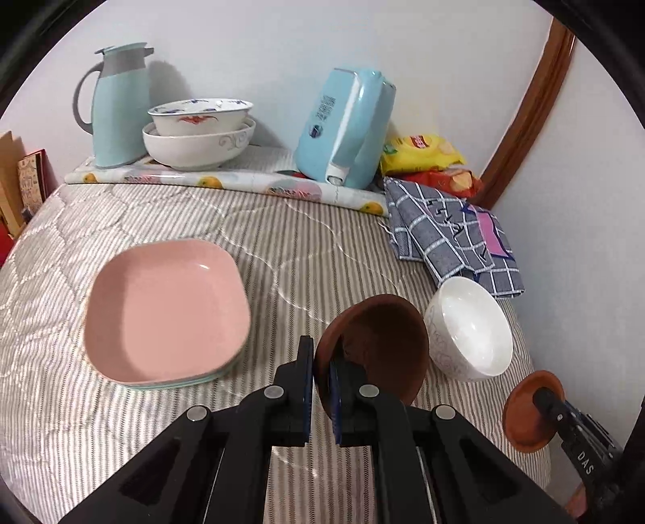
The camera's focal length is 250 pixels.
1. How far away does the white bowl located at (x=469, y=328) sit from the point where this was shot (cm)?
25.8
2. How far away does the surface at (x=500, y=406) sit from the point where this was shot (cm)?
22.6
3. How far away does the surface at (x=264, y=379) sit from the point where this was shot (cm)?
19.4
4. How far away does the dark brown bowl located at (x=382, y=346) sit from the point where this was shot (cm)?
13.2
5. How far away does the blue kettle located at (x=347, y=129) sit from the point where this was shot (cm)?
26.7
